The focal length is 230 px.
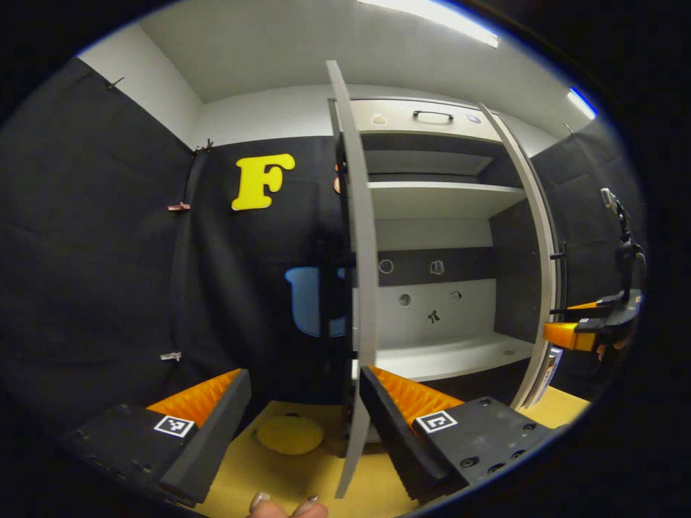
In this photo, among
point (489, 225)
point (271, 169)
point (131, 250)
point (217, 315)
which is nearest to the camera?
point (131, 250)

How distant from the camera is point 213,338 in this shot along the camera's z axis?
77.6 cm

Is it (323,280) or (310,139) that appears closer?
(323,280)

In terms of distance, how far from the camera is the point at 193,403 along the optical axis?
0.247 feet

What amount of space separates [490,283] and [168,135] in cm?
144.9

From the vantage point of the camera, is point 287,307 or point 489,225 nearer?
point 489,225

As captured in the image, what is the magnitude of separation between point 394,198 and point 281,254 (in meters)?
0.541

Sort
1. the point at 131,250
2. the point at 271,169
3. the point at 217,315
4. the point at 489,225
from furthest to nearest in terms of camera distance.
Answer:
the point at 271,169
the point at 217,315
the point at 489,225
the point at 131,250

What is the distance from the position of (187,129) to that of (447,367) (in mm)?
2100

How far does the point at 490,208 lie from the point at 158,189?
118.5 cm

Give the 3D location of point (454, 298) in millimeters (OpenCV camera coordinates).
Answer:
(357, 137, 676)

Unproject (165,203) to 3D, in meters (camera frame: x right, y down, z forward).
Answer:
(-0.710, -0.269, 0.696)

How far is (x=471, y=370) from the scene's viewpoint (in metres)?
0.399

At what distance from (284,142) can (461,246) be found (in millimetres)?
971

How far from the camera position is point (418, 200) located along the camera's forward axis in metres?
0.556

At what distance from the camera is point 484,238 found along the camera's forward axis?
2.268 ft

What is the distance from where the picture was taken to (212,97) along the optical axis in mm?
1253

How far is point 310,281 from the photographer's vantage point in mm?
891

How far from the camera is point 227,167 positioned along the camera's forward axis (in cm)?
92.2

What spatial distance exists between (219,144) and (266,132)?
1.055 ft

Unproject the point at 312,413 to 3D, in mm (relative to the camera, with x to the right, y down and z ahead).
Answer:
(-91, 667, 687)

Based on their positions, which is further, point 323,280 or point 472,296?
point 323,280

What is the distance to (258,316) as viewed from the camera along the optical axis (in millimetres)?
837
